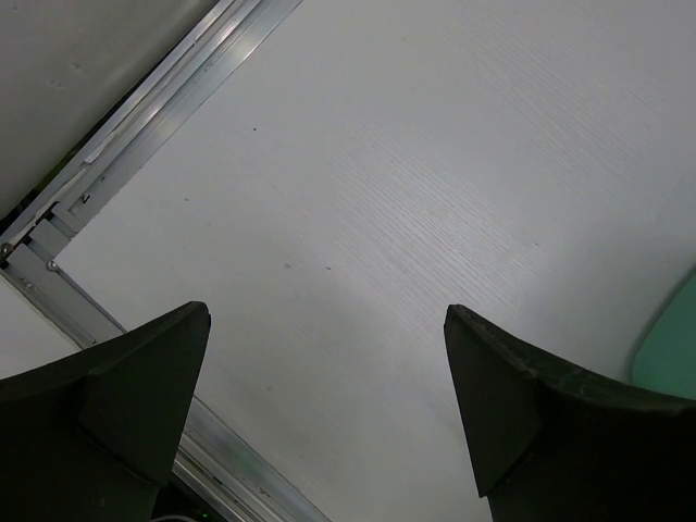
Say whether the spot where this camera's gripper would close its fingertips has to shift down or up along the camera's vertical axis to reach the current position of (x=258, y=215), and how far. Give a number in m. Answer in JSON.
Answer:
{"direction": "up", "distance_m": 0.059}

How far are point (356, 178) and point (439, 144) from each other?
0.263 ft

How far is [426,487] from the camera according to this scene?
1.157 feet

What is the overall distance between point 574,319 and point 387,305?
0.162 meters

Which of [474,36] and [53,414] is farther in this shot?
[474,36]

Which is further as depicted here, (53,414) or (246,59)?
(246,59)

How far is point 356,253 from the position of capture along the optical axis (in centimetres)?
36.8

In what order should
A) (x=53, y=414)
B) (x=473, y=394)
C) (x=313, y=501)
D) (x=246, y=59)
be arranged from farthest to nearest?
(x=246, y=59) > (x=313, y=501) > (x=473, y=394) > (x=53, y=414)

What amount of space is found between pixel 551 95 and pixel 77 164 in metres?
0.448

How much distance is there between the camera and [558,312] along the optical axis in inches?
14.36

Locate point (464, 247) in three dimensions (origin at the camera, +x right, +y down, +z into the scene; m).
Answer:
(0.108, -0.015, 0.369)

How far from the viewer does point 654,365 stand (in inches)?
13.19

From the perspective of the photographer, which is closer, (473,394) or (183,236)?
(473,394)

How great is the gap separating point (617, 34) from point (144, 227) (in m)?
0.457

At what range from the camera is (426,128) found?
37.6 centimetres

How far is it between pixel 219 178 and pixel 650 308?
39.1cm

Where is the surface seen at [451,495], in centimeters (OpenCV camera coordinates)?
(9.3, 19.2, 35.2)

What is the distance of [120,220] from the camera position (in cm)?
36.8

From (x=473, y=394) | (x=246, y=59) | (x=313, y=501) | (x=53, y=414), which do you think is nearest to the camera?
(x=53, y=414)

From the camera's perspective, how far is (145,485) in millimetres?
104

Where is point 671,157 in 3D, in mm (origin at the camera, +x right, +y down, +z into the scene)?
(295, -96, 375)

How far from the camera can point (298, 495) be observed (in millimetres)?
352

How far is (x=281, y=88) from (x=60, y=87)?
0.188 meters

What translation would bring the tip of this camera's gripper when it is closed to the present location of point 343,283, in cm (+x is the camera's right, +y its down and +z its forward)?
(0.8, -0.1, 21.7)

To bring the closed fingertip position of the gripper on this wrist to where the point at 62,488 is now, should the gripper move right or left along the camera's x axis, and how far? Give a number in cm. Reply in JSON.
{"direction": "left", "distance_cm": 4.4}

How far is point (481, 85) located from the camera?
379mm

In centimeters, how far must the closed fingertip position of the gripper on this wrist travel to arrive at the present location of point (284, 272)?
22.1
